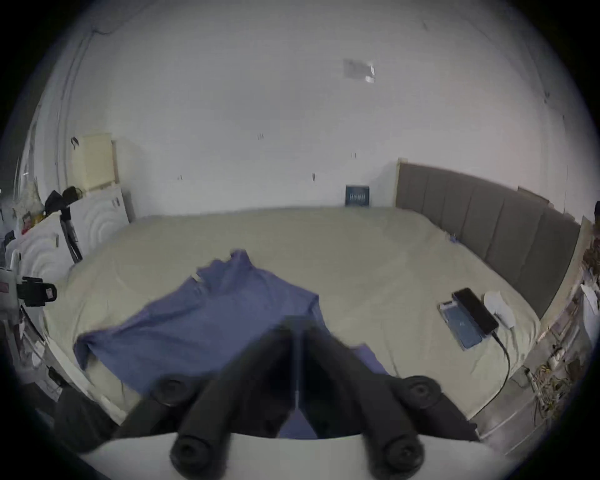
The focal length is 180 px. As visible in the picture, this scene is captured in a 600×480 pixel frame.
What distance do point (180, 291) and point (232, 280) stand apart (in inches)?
5.97

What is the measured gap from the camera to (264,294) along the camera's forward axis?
0.404 m

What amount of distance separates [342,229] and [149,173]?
1511 mm

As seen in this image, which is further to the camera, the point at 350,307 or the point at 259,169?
the point at 259,169

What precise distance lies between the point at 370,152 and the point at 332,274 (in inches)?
38.47

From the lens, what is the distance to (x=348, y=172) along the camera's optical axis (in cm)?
110.7

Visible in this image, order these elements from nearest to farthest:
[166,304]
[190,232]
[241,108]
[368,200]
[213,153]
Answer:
[166,304]
[190,232]
[241,108]
[213,153]
[368,200]

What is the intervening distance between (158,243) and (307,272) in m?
0.704

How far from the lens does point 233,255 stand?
0.531 meters

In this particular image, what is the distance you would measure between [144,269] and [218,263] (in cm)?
30.6

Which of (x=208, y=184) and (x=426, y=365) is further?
(x=208, y=184)

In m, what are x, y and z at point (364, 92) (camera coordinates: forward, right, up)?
(0.857, 0.425, 0.983)

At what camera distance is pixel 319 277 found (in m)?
0.456

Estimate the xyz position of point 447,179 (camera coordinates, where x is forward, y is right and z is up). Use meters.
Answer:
(0.586, 0.664, 0.272)

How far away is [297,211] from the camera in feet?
3.351

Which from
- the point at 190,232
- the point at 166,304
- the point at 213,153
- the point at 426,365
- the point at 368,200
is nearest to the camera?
the point at 426,365

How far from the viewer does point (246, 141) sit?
1.000 meters

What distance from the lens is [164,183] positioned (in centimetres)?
107.6

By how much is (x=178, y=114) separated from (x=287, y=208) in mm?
1092

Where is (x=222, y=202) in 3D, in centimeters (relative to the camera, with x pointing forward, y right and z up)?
(116.2, -54.4, 26.6)

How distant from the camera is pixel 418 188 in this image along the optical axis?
82.5 cm

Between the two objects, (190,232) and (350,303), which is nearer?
(350,303)

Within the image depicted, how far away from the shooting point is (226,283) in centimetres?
43.3
